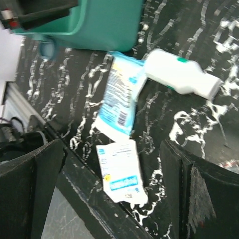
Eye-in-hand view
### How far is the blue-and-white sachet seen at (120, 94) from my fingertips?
19.7 cm

